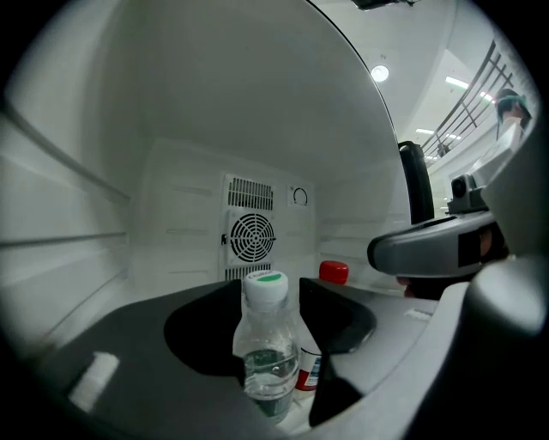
in the picture how much farther away the spot at (336, 176) is than the spot at (362, 258)
(in centimetres) 5 cm
Looking at this photo, what's the depth of the red cap located at (334, 271), in centimetres? 12 cm
Need depth of the spot at (267, 186) from the camera. (in centimetres) 23 cm
